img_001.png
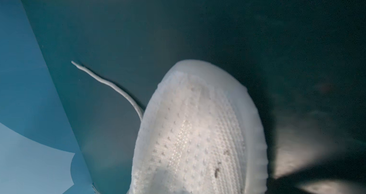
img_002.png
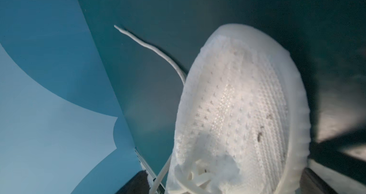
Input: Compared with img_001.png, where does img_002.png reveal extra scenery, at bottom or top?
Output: bottom
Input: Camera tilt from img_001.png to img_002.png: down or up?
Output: down
